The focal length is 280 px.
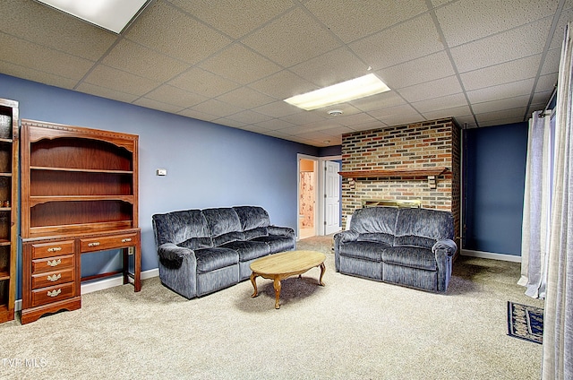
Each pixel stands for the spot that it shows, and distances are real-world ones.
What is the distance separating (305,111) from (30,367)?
3882 millimetres

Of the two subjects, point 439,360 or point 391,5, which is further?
point 439,360

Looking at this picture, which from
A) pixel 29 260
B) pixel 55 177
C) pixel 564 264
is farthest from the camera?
pixel 55 177

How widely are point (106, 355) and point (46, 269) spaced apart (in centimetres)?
129

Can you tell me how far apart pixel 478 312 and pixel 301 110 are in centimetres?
324

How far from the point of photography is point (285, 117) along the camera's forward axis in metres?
4.53

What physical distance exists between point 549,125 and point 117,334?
5.24 metres

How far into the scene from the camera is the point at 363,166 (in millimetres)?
5605

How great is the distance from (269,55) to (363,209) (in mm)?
3160

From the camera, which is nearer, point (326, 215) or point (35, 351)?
point (35, 351)

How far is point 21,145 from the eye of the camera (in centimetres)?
280

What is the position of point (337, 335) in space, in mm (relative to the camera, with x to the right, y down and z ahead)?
(443, 1275, 2459)

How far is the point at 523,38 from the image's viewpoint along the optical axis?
6.98ft

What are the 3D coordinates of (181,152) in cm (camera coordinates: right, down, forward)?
(-167, -59, 446)

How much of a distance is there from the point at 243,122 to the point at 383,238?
2991mm

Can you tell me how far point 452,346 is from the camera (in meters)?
2.30

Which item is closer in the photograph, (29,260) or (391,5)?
(391,5)

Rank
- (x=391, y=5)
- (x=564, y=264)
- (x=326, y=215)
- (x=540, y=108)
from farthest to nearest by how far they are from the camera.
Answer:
(x=326, y=215) → (x=540, y=108) → (x=391, y=5) → (x=564, y=264)

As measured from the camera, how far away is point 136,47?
2.30 metres

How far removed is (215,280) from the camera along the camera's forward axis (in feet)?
11.3

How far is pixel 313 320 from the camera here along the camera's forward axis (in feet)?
8.98

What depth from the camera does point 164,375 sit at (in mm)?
1945

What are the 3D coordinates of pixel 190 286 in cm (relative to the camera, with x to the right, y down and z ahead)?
(-111, 111, 324)
